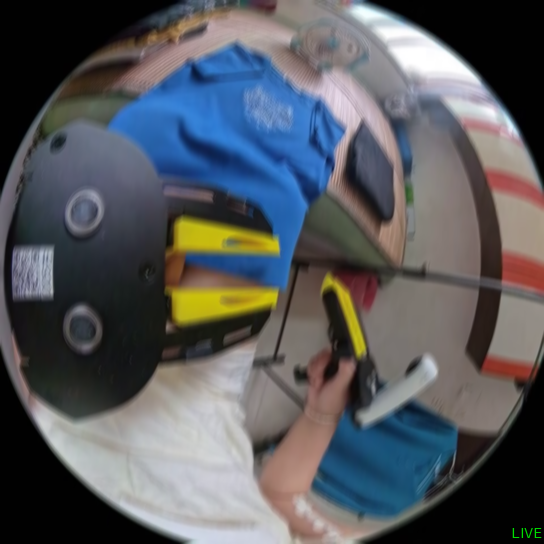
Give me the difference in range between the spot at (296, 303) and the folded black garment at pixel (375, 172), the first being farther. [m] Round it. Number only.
0.68

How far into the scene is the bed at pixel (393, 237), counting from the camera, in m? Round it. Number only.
0.71

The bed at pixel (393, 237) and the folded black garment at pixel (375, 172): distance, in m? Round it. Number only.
0.43

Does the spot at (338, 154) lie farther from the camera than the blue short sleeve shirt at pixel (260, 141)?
Yes

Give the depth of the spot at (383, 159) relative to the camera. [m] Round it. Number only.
0.48

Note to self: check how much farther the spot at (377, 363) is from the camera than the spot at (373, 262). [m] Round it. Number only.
0.36

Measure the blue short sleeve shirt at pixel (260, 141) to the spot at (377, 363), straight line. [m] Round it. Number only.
1.61

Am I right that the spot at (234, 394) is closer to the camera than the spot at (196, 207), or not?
No

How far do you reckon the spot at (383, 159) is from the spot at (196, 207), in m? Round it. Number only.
0.84

